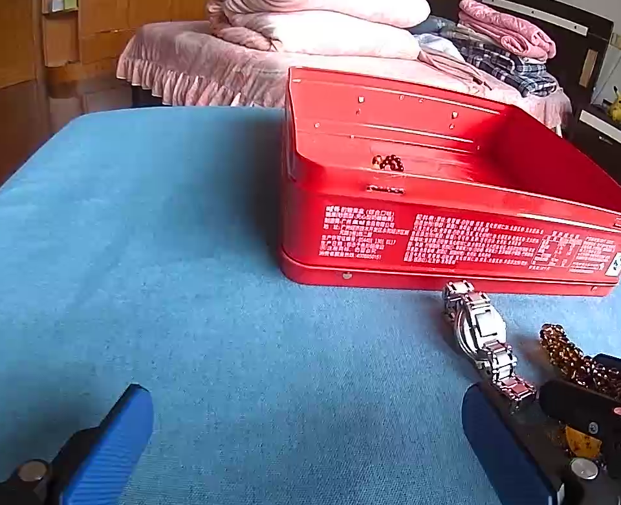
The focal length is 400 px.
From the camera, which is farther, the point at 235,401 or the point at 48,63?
the point at 48,63

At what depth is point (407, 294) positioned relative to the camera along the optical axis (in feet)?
0.686

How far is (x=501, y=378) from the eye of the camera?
161mm

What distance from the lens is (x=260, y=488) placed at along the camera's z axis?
0.119 meters

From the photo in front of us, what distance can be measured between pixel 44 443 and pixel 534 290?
0.269m

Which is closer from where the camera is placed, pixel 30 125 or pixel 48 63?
pixel 30 125

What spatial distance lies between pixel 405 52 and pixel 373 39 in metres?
0.178

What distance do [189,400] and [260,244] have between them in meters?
0.108

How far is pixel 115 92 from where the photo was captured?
2.539 m

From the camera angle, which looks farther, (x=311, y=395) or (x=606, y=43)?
(x=606, y=43)

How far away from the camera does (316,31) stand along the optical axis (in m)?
1.039

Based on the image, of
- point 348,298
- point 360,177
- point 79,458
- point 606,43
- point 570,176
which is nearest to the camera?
point 79,458

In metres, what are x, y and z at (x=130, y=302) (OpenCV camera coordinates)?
(-0.089, 0.024, 0.181)

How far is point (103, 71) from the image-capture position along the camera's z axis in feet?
8.748

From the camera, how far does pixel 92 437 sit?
2.96 inches

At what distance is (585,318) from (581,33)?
2.493 m

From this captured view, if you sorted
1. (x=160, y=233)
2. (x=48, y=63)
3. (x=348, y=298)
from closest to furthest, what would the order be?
1. (x=348, y=298)
2. (x=160, y=233)
3. (x=48, y=63)

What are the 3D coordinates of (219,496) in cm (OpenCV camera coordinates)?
(-3.1, 8.2, 11.4)

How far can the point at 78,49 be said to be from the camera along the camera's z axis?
2.487 m

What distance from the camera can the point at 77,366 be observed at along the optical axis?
146 mm

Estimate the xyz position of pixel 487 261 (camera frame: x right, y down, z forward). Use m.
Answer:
(0.097, 0.004, 0.204)

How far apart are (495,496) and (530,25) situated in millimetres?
1879

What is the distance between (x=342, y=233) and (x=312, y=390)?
0.074 meters
